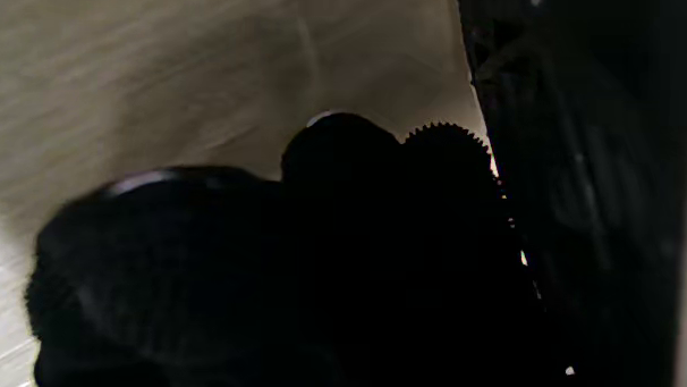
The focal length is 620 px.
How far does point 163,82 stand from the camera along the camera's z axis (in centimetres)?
9.0

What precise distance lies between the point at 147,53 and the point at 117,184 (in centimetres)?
2.2

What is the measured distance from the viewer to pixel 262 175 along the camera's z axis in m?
0.115

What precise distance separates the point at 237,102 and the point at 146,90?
1.5 cm

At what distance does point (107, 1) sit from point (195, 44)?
0.044 feet

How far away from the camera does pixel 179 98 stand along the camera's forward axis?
0.093 m

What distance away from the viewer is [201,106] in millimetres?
96

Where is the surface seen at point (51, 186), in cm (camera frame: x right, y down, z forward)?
(-4.1, -0.1, 9.3)

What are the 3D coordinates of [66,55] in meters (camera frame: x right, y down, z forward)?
(-0.033, -0.017, 0.080)

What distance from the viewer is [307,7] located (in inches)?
3.70

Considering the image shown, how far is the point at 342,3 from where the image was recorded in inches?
3.81

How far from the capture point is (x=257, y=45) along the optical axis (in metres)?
0.094

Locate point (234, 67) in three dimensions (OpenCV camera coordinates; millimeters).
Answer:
(-16, -19, 94)

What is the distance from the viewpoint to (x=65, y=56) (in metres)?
0.080

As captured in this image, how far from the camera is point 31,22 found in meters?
0.075
